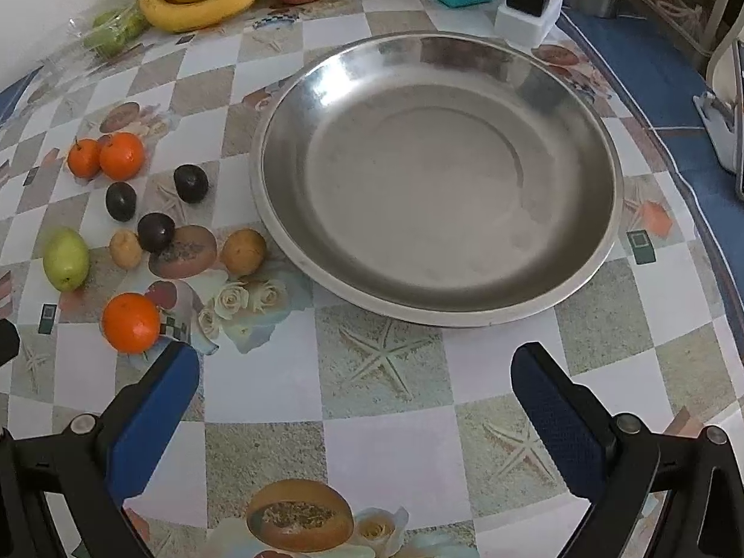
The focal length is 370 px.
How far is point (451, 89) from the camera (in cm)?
27.3
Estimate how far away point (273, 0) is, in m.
0.397
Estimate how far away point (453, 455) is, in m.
0.156
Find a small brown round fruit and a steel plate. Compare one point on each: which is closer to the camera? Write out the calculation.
Small brown round fruit: pixel (245, 247), depth ≈ 20.0 cm
Steel plate: pixel (426, 174), depth ≈ 23.9 cm
Compare the depths: 20.0 < 23.9
Closer to the camera: small brown round fruit
